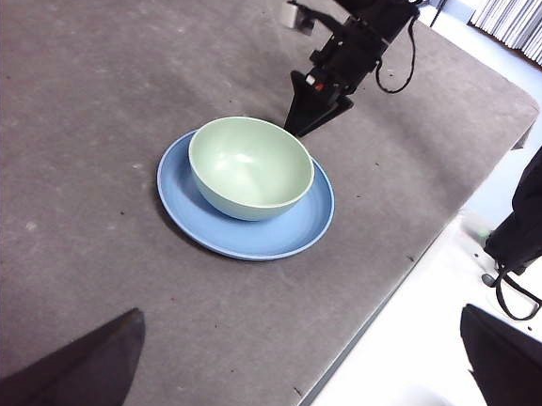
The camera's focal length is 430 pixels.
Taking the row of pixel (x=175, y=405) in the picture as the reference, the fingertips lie above it.
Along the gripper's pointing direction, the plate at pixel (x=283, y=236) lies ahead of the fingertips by 13 inches.
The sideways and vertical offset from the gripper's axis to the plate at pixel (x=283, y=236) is 1 inch left and 5 inches down.
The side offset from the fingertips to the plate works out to 1 inch to the left.
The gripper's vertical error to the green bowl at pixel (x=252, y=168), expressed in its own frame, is 2 inches down.
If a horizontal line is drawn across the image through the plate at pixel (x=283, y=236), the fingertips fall below it.
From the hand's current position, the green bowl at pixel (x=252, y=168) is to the left.
